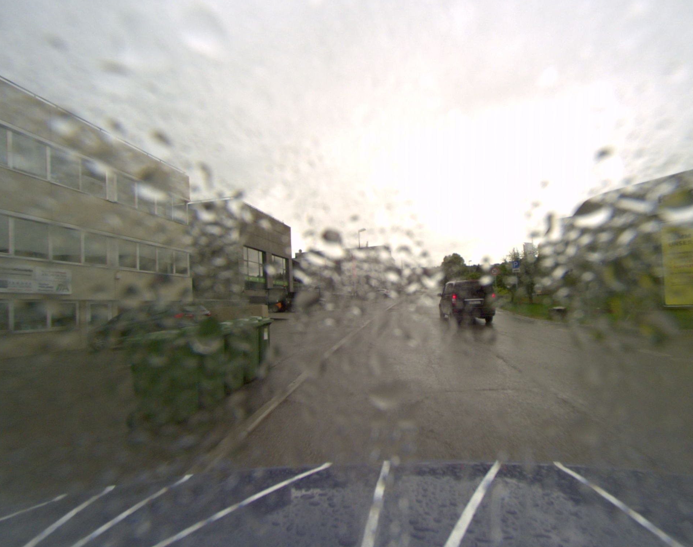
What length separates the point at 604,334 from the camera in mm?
9584

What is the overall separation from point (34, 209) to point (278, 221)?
2049 centimetres

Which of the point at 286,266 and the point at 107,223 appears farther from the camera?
the point at 286,266

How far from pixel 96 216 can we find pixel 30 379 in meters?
10.9

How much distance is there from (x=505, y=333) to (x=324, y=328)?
744cm

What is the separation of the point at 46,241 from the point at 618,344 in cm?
2443

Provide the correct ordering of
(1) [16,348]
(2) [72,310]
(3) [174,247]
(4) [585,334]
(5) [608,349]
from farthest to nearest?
(3) [174,247] > (2) [72,310] > (1) [16,348] > (4) [585,334] > (5) [608,349]

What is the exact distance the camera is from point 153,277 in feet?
64.1

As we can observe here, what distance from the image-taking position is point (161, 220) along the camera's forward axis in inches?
804

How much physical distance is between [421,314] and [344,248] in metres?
52.0

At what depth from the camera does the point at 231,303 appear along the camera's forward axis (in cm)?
2535

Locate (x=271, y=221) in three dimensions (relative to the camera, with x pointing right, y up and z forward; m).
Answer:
(-6.78, 4.81, 32.81)

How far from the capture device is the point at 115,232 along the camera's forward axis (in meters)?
17.7

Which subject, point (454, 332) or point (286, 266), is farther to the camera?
point (286, 266)

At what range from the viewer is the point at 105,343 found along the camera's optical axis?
38.3ft

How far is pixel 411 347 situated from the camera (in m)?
9.12

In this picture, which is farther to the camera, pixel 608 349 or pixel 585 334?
pixel 585 334

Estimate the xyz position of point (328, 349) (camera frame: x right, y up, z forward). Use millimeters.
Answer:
(-455, -2153, 9275)

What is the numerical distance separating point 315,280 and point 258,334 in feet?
134

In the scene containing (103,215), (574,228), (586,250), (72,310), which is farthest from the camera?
(574,228)

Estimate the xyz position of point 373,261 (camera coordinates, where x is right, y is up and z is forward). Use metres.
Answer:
(6.11, 2.31, 68.23)

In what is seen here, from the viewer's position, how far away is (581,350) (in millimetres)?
7468

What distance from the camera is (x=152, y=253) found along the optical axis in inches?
894
